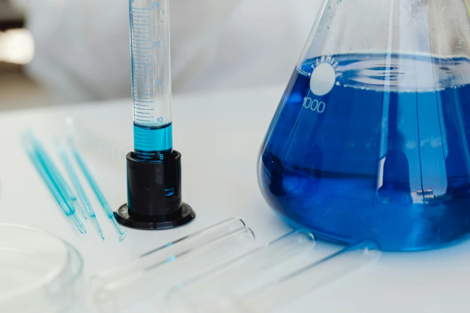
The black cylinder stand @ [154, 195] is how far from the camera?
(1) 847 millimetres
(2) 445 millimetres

(2) 445 millimetres

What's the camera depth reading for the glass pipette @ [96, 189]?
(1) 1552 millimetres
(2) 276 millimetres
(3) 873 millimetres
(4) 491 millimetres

(4) 491 millimetres

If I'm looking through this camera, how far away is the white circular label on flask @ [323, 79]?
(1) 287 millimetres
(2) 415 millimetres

(2) 415 millimetres

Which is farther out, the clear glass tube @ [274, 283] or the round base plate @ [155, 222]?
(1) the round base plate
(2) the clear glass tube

(1) the round base plate

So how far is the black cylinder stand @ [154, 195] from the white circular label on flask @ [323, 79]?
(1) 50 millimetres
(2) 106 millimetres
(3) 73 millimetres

(2) 106 millimetres

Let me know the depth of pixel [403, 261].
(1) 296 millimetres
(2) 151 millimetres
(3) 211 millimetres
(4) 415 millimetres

(4) 415 millimetres

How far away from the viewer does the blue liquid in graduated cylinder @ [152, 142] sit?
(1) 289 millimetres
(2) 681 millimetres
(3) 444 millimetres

(3) 444 millimetres

